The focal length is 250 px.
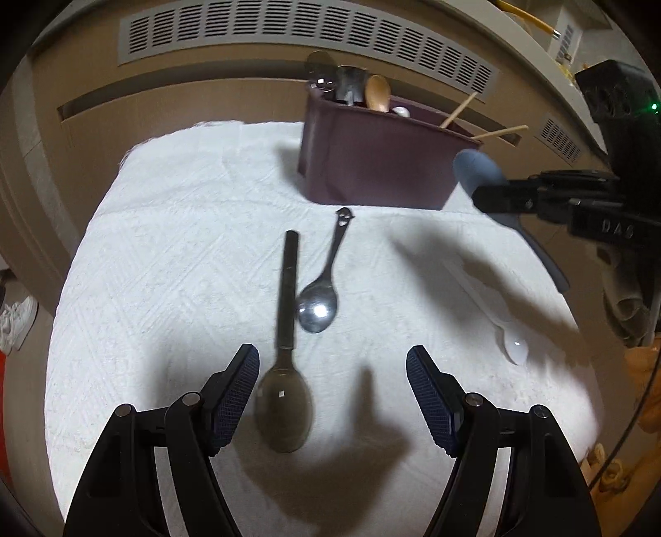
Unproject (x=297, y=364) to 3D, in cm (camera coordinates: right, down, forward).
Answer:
(-2.1, 5.2, 14.9)

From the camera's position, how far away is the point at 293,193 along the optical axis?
0.242 meters

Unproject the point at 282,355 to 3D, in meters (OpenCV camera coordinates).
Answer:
(-0.030, 0.046, 0.149)

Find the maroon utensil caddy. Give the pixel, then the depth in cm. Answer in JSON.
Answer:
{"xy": [372, 165], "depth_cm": 21.2}

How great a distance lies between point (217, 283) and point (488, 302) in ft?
0.789

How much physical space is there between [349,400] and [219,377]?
0.284 ft

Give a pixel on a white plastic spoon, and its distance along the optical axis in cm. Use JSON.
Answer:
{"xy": [506, 335], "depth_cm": 19.5}

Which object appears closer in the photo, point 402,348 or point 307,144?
point 402,348

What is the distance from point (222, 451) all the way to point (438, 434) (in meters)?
0.111

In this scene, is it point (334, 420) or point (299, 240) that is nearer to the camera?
point (334, 420)

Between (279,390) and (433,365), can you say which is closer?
(433,365)

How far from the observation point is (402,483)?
113mm

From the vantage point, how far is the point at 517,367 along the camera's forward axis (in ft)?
0.577

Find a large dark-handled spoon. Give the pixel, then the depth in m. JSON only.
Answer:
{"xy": [285, 371], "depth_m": 0.141}

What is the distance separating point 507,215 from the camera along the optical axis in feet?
0.353

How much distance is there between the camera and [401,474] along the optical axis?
116 mm

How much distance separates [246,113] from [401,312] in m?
0.325

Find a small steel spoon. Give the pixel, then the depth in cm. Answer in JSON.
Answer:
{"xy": [322, 298], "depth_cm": 17.9}

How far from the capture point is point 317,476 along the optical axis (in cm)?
11.0

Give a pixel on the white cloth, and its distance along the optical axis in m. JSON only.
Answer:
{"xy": [165, 247], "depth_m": 0.175}

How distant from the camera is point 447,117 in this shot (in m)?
0.246

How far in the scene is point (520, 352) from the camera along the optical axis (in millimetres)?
186
